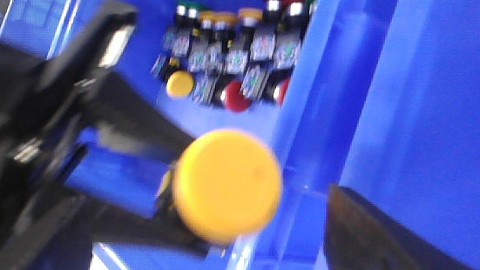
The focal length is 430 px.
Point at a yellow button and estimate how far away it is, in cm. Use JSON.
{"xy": [227, 185], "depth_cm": 13.3}
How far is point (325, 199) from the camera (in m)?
0.236
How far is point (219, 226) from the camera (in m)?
0.129
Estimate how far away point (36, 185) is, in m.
0.177
